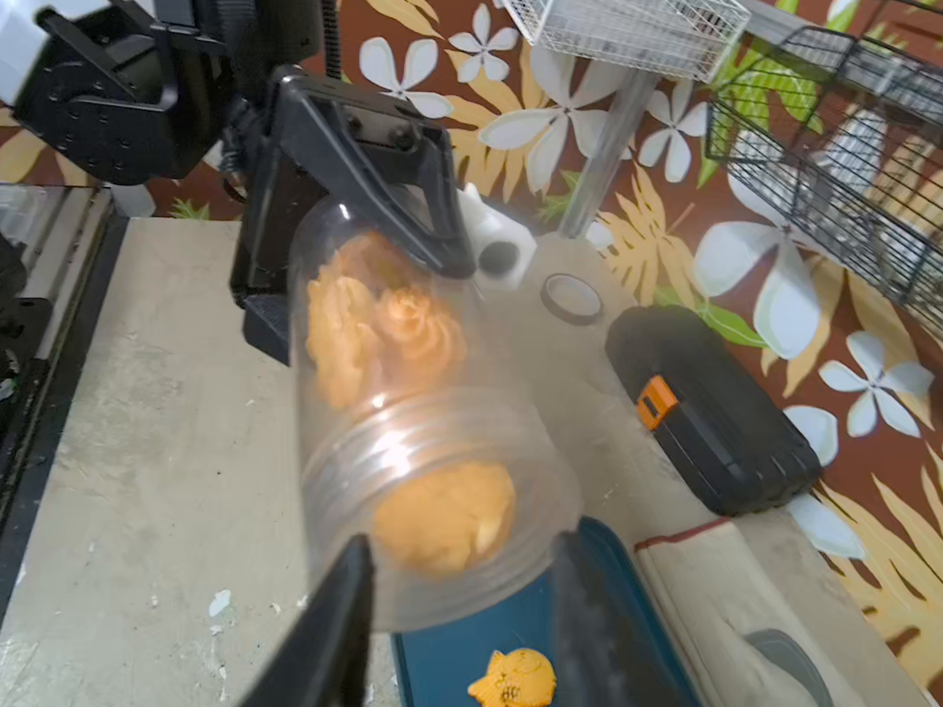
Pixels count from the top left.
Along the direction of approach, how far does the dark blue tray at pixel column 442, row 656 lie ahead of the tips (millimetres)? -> 146 mm
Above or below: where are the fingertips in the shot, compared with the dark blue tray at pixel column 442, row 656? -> above
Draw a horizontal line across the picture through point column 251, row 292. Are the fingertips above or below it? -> below
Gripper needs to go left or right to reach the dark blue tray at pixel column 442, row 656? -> left
